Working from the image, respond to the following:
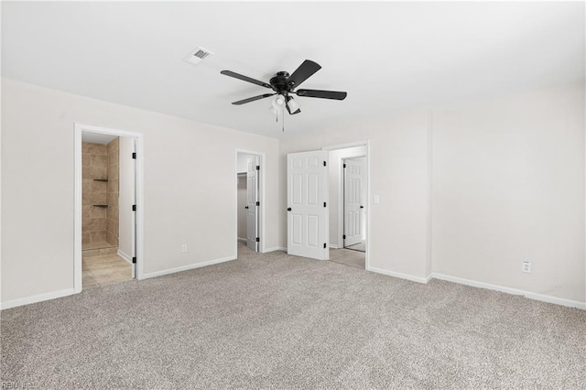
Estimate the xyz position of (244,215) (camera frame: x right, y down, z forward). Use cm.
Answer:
(-124, 53, 701)

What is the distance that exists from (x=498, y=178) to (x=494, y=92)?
1033 mm

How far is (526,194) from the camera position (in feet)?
10.6

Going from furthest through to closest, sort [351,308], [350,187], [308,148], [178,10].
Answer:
[350,187], [308,148], [351,308], [178,10]

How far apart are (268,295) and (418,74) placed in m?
2.93

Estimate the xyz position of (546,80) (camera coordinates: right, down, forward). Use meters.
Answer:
(2.69, -1.22, 2.88)

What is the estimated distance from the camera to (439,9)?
1.78 m

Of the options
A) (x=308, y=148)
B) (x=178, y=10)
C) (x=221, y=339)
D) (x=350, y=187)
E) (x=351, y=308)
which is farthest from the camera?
(x=350, y=187)

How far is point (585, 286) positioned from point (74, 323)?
521 cm

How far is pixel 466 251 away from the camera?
3672mm

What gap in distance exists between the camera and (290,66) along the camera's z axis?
2500 mm

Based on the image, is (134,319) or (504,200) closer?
(134,319)

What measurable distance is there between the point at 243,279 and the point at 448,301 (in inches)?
102

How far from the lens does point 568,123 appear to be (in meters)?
2.98

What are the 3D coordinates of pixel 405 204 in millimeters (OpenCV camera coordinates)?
(1639, 140, 3961)

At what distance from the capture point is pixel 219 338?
2.30 metres

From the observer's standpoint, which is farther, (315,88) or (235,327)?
(315,88)

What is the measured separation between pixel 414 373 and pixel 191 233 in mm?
3609

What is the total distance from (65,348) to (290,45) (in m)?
3.00

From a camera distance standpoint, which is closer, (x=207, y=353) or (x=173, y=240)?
(x=207, y=353)

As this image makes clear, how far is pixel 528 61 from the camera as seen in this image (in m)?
2.47

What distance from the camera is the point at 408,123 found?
12.8ft

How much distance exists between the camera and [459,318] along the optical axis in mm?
2689
